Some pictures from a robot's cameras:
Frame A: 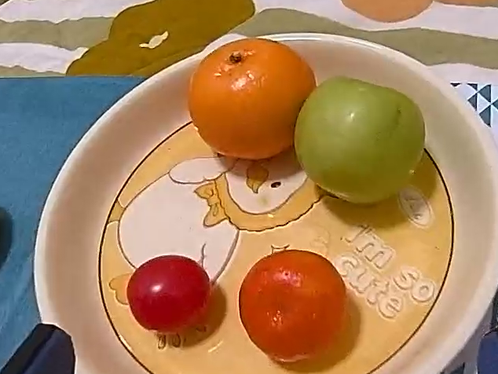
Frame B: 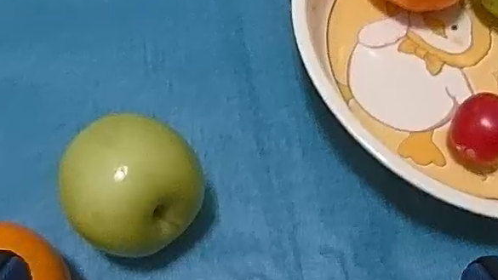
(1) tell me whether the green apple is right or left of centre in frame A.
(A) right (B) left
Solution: A
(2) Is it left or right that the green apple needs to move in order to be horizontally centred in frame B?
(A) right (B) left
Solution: A
